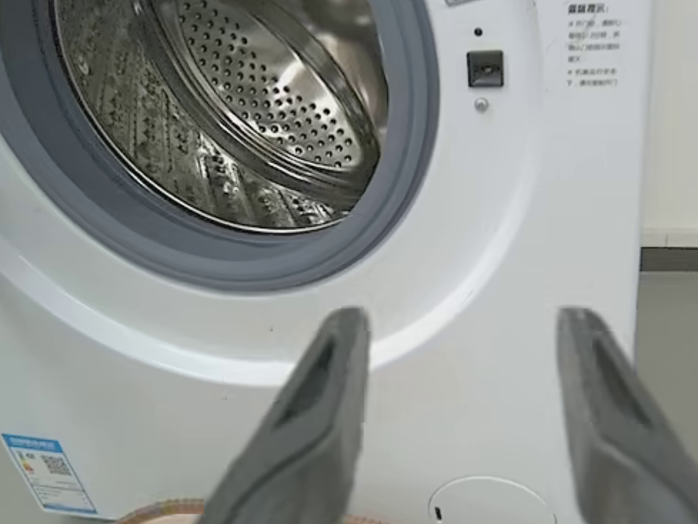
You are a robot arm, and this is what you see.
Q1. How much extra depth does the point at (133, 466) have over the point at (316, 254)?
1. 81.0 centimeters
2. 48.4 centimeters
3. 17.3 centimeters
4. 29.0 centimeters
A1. 3

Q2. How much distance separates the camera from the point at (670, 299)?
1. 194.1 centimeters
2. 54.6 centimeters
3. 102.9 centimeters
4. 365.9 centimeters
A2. 3

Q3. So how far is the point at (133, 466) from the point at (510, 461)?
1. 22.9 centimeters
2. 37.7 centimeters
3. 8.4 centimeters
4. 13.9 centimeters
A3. 2

